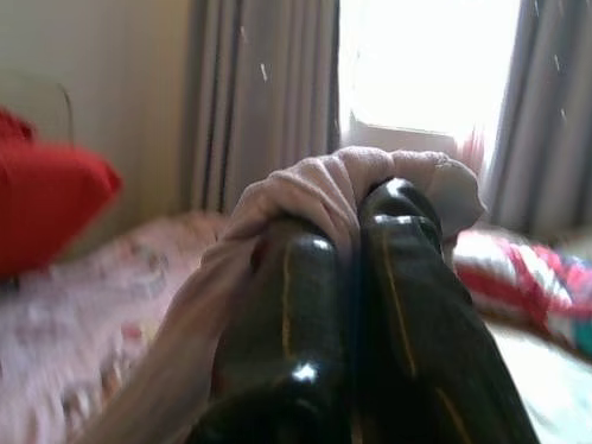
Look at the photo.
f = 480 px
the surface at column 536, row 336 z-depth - 114.1 cm.
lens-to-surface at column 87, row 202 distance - 95.2 cm.
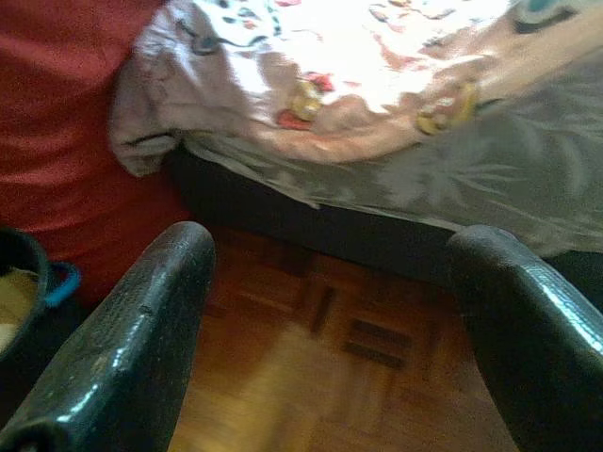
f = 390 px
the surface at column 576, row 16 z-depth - 40.0 cm.
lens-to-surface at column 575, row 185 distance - 48.4 cm.
